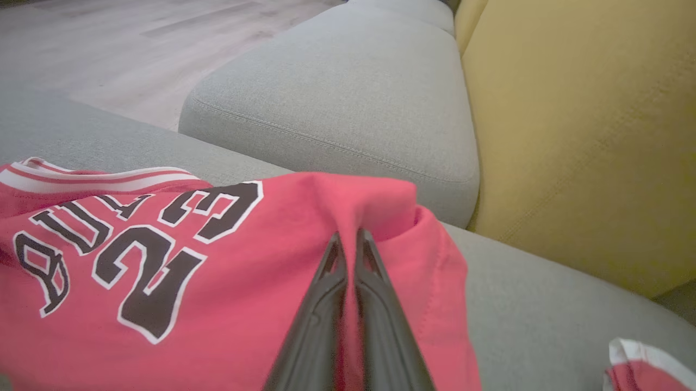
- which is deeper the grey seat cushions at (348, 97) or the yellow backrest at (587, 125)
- The grey seat cushions.
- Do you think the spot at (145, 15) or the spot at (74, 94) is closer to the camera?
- The spot at (74, 94).
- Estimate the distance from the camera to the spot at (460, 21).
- 55.5 inches.
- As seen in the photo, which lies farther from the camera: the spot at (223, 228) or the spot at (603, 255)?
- The spot at (603, 255).
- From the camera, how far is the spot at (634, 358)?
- 6.8 inches.
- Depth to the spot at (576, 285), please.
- 11.3 inches.
